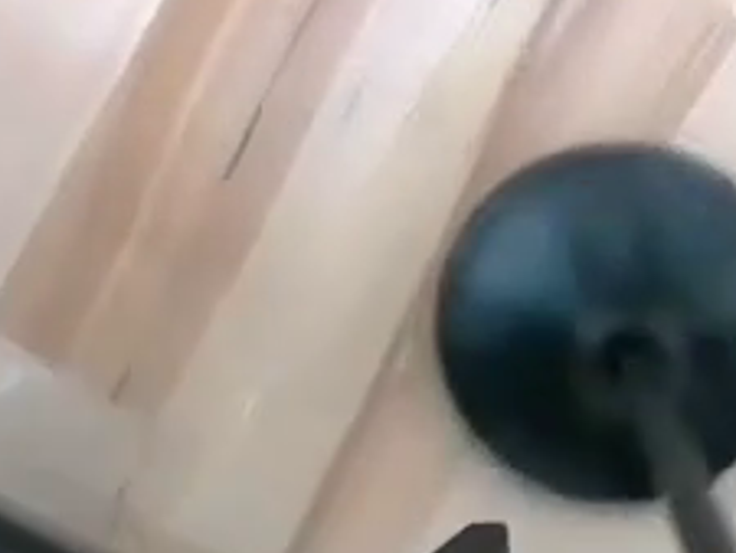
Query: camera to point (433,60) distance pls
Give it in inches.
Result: 7.8 inches
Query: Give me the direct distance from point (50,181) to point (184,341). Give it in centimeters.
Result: 3.6 centimeters
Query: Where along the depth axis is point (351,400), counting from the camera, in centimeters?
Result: 20.7 centimeters
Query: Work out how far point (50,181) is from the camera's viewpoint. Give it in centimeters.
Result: 20.6 centimeters
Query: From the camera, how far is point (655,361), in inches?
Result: 7.5 inches
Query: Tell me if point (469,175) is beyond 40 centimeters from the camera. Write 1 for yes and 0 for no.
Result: 0
